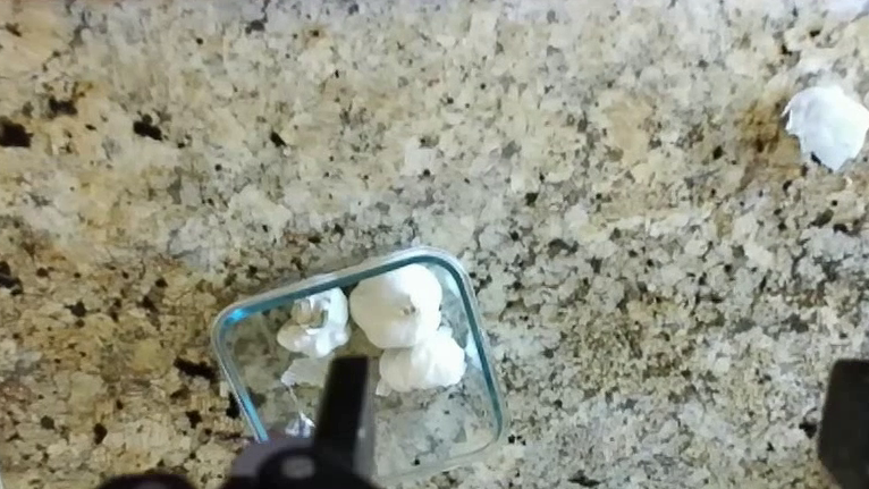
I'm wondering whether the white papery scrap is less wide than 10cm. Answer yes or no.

yes

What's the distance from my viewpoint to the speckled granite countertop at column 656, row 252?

around 58.5cm

